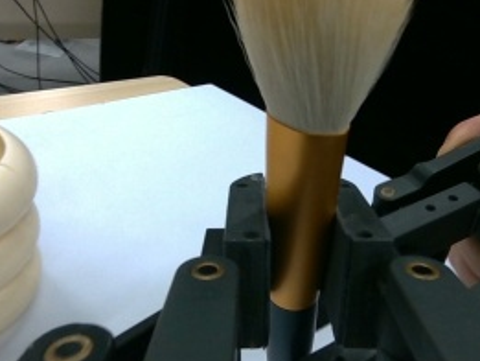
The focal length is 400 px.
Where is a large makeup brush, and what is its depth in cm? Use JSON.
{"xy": [320, 10], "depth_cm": 6.3}
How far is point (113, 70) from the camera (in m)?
1.468
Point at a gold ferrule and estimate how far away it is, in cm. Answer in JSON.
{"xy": [304, 157], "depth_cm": 7.9}
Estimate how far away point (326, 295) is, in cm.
9.3
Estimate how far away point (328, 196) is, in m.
0.084
